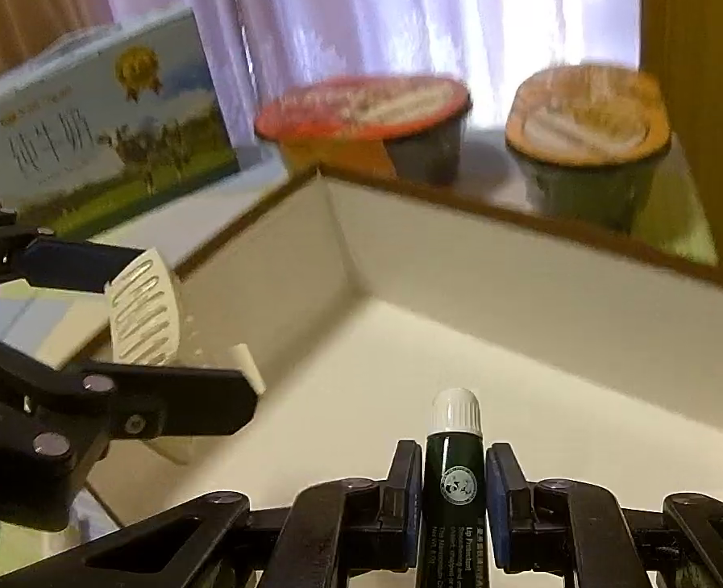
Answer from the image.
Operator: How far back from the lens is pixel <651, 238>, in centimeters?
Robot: 43.5
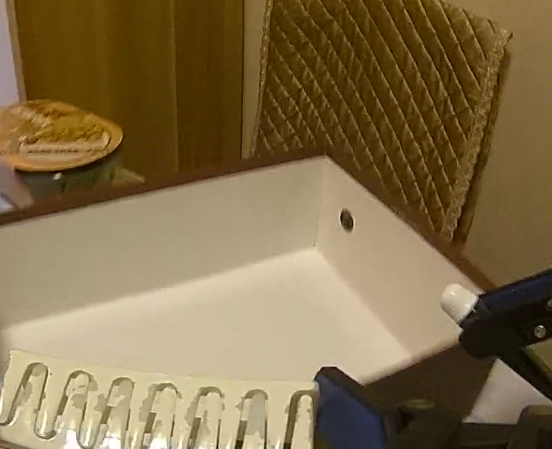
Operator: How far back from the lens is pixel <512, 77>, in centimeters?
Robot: 83.4
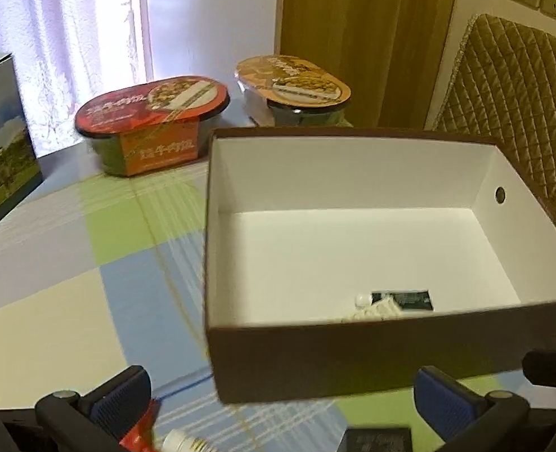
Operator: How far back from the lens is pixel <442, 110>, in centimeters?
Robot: 96.4
